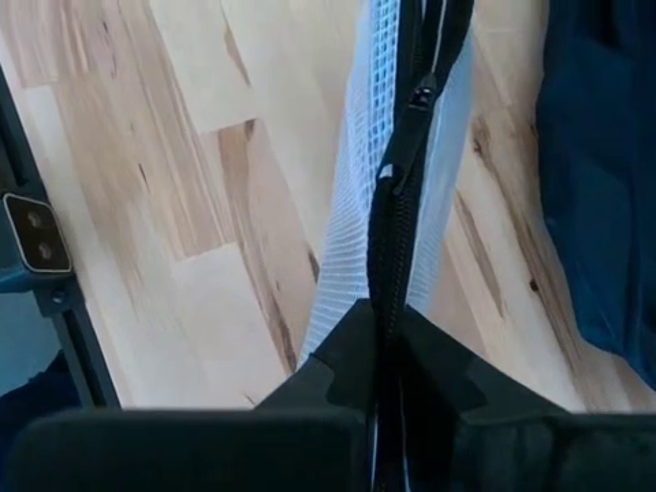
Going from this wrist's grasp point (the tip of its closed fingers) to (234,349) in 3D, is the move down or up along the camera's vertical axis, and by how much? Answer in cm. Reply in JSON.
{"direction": "down", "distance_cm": 4.5}

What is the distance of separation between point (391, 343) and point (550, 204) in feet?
0.815

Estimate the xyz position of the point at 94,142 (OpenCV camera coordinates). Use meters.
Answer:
(-0.144, -0.064, 0.277)

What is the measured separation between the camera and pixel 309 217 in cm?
28.9

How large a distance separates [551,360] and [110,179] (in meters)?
0.315

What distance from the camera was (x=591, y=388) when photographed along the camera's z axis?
0.304m

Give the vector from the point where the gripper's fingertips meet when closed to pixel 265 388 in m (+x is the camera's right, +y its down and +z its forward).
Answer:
(-0.052, 0.069, 0.166)

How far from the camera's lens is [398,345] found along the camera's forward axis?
84mm

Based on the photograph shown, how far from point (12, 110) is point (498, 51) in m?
0.325

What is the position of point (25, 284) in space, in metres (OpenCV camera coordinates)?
(-0.154, 0.020, 0.228)

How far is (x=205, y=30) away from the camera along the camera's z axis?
29.2cm

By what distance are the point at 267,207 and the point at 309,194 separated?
0.029 meters

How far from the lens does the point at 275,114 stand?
0.293 meters

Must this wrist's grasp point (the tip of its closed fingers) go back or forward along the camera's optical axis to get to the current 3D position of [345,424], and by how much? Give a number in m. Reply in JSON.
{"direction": "back", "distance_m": 0.074}

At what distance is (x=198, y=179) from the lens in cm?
28.3

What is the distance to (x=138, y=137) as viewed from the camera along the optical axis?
0.281m

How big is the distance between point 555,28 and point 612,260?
0.167 m

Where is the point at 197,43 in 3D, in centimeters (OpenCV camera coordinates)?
(-8.5, -13.3, 29.1)

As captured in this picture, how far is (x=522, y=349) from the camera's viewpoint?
0.985ft

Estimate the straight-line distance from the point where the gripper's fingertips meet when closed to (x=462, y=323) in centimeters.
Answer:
20.6

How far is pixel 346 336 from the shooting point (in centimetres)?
8.2

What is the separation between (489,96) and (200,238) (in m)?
0.225
